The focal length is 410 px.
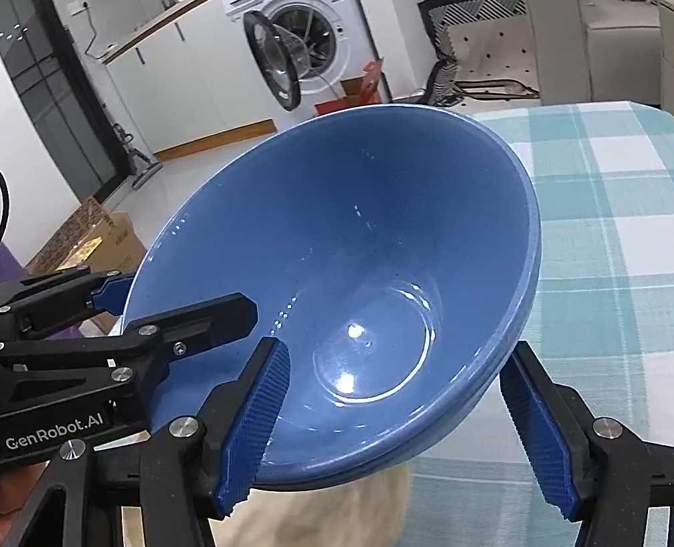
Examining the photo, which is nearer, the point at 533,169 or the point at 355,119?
the point at 355,119

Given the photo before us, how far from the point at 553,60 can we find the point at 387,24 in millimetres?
701

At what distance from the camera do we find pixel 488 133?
138 mm

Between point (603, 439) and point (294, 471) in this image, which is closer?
point (603, 439)

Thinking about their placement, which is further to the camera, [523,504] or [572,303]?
[572,303]

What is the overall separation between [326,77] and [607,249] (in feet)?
5.388

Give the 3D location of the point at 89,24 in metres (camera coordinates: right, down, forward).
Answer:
(-1.726, -1.575, 1.975)

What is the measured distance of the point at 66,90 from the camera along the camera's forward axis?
6.537 feet

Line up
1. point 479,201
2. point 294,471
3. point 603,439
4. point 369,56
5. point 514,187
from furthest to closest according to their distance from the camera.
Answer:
point 369,56 → point 479,201 → point 514,187 → point 294,471 → point 603,439

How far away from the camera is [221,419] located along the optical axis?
8.5 centimetres

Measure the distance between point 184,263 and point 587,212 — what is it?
0.329 meters

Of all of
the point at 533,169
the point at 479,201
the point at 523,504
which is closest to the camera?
the point at 479,201

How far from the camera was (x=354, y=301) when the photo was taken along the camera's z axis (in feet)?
0.677

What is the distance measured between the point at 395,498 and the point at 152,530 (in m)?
0.162

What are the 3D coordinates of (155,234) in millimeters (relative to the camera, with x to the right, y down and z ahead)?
(-871, -171, 1812)

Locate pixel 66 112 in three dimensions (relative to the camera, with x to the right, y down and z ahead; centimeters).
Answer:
(-176.5, -96.2, 203.2)

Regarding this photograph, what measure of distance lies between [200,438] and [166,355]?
6.3cm

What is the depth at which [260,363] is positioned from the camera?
0.354 ft

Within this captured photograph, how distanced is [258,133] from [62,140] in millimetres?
1311

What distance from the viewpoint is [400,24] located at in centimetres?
143.8

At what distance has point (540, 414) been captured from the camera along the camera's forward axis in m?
0.081

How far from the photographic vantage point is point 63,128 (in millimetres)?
2041

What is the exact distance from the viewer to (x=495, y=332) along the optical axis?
0.091 metres
